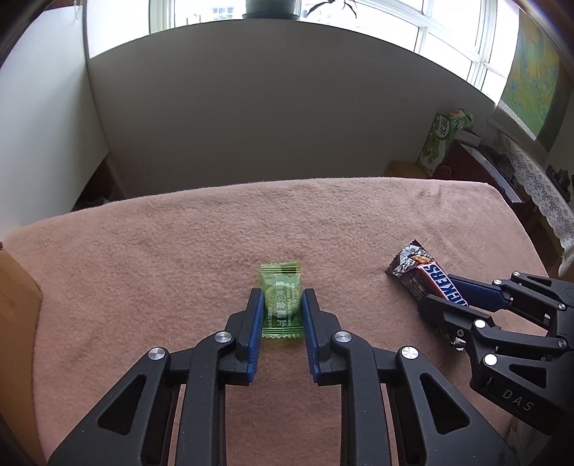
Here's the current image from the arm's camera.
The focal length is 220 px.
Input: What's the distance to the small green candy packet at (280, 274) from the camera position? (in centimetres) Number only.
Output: 13.0
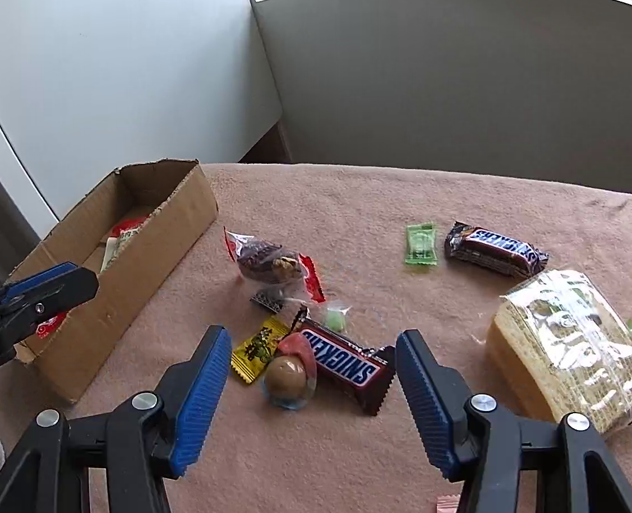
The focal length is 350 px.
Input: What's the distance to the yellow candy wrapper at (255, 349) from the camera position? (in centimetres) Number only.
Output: 22.8
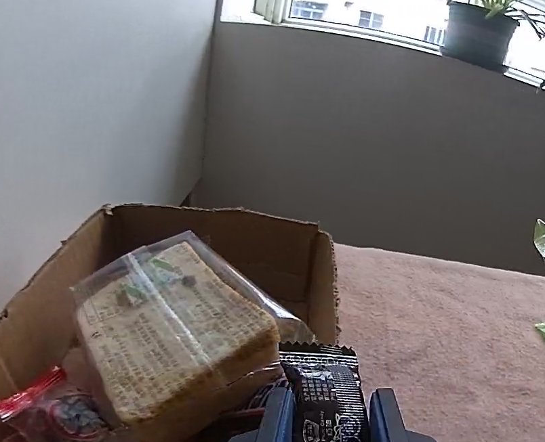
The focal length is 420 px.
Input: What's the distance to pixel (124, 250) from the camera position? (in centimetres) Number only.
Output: 30.9
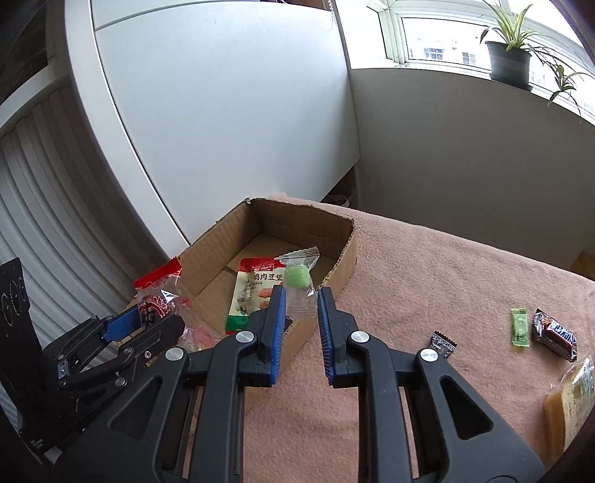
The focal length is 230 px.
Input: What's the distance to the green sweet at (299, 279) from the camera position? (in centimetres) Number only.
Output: 13.3
